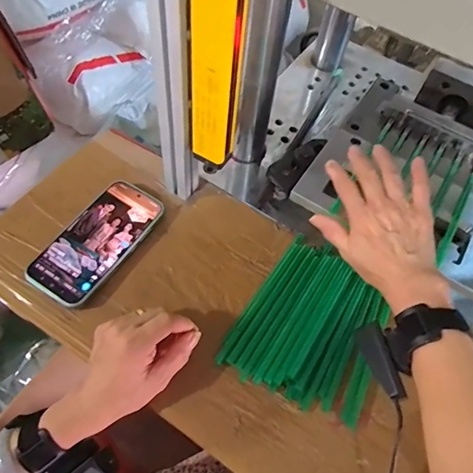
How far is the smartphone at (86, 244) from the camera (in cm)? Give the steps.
Edge pixels: (145, 190), (45, 294)
Real size across the view ≈ 16.4 cm
Size in pixels = √((145 - 45)² + (294 - 190)²) = 144 px
Focal length ≈ 400 px
Depth = focal length × real size / size in pixels = 400 × 16.4 / 144 = 45.6 cm
